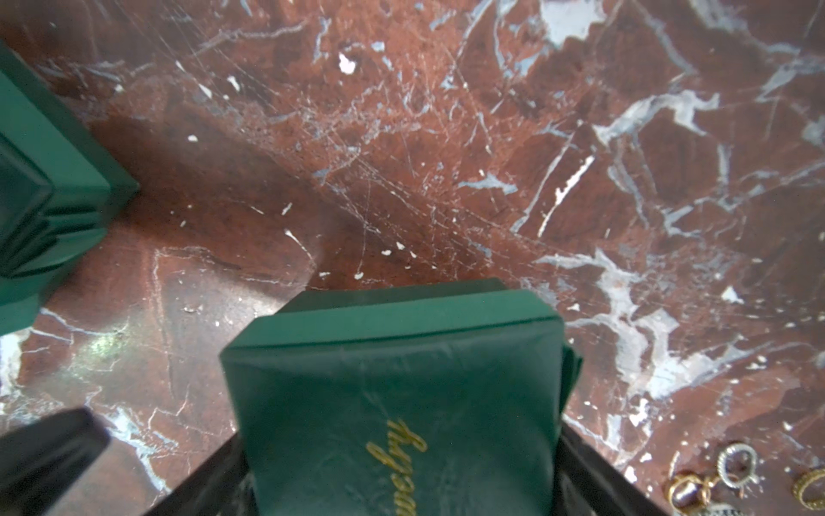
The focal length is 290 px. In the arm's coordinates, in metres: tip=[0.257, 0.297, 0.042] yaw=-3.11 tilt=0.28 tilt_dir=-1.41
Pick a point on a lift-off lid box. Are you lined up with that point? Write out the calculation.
Lift-off lid box: at (392, 385)
Going straight down, the gripper lands at: (404, 425)
Error right in the image ≈ -0.003 m
Error up in the image ≈ 0.027 m
Image right, in the arm's axes = (cos(yaw), sin(yaw)) = (cos(-3.11), sin(-3.11)) = (-1.000, -0.032)
Image up, in the arm's axes = (-sin(yaw), cos(yaw)) = (0.032, -1.000)
Move = error right · image right + error up · image up = -0.003 · (-1.000, -0.032) + 0.027 · (0.032, -1.000) = (0.004, -0.027) m
New position = tip + move = (0.257, 0.297) + (0.004, -0.027) = (0.261, 0.270) m
Length of the move = √(0.004² + (-0.027)²) = 0.027 m
Lined up (within 0.02 m)? 0.027 ≥ 0.02, so no
